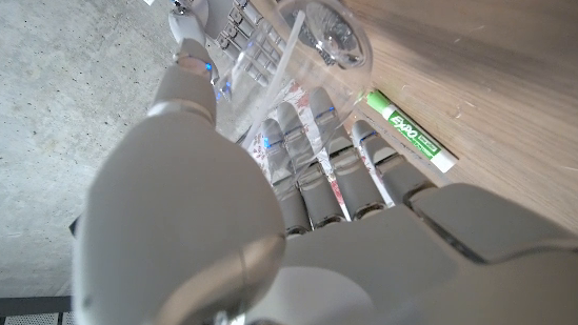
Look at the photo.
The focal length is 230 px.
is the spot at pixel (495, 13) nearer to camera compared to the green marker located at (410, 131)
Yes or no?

yes

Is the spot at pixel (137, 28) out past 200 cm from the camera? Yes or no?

no

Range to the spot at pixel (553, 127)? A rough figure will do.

13 cm

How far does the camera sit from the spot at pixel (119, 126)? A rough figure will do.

86 cm

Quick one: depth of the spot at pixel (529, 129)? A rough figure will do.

15 cm

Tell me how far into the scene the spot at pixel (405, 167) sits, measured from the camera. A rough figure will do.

11 cm

